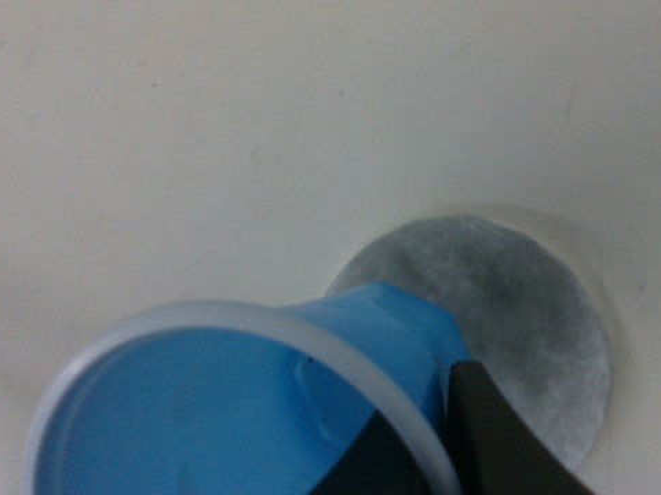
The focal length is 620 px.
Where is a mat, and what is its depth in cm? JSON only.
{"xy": [515, 310], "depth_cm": 17.4}
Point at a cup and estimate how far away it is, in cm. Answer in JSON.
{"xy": [227, 400], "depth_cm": 15.2}
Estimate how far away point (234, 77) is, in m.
0.20
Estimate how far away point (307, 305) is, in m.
0.18
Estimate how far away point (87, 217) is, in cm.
21.2
